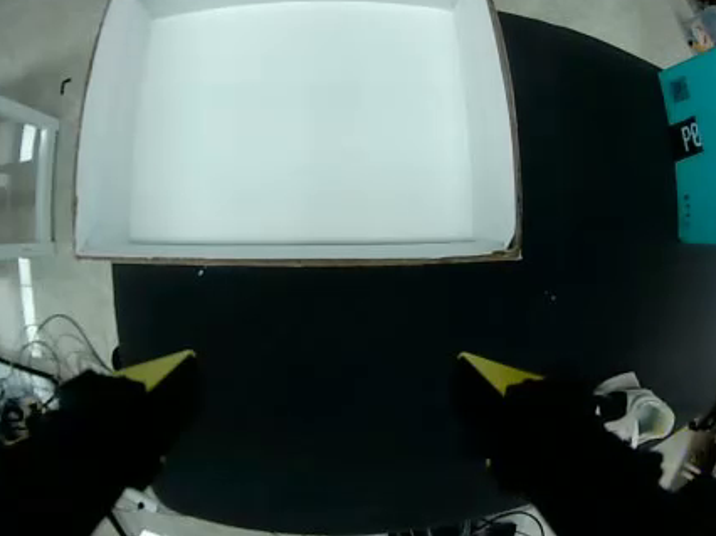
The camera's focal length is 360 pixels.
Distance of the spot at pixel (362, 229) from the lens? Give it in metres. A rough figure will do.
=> About 0.35 m from the camera.
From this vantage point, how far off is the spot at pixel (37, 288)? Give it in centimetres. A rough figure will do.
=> It's about 106 cm away.
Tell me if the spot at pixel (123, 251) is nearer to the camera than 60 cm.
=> yes
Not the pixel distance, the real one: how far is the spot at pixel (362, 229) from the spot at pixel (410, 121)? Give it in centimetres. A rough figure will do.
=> The distance is about 13 cm.
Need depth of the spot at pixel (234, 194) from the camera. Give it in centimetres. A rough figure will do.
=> It's roughly 34 cm from the lens.
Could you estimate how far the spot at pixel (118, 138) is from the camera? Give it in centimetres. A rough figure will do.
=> About 29 cm.
